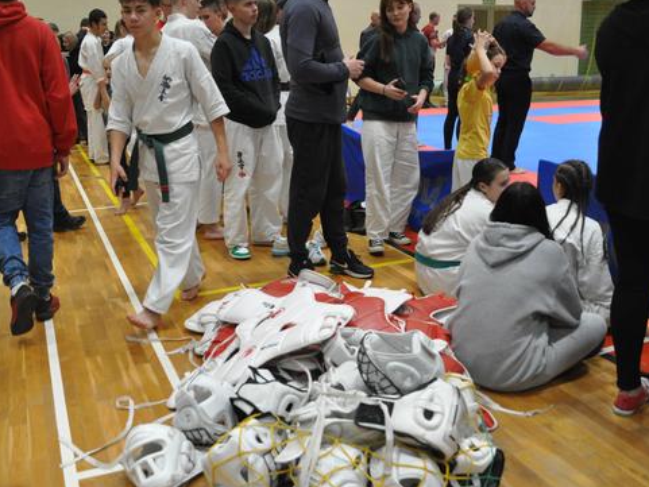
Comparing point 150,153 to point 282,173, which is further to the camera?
point 282,173

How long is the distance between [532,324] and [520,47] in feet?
14.2

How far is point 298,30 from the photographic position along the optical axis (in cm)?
361

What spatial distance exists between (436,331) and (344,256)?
1.31m

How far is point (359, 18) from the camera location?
15.5 m

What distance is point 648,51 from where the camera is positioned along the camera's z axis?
2229mm

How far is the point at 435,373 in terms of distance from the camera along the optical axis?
2.45 meters

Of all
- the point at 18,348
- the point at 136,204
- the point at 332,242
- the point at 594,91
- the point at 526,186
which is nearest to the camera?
the point at 526,186

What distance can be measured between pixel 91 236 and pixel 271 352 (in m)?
3.21

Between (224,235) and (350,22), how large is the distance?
11633 mm

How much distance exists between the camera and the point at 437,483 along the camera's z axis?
2.12m

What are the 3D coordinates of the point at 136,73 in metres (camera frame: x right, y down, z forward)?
(-0.91, -0.83, 3.36)

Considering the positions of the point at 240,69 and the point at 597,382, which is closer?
the point at 597,382

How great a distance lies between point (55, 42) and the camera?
10.5ft

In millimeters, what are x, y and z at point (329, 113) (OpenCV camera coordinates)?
(29, -718, 3844)

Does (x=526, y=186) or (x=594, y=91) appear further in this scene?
(x=594, y=91)

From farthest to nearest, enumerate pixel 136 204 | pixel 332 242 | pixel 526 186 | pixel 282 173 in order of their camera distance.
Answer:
pixel 136 204, pixel 282 173, pixel 332 242, pixel 526 186

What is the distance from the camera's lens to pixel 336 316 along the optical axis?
2876mm

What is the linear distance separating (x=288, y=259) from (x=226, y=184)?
2.33ft

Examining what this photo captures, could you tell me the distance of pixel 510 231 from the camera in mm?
2840

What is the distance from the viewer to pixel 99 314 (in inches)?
151

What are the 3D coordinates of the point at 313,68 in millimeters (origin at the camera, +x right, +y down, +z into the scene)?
(-57, -920, 3636)

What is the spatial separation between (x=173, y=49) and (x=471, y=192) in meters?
1.72
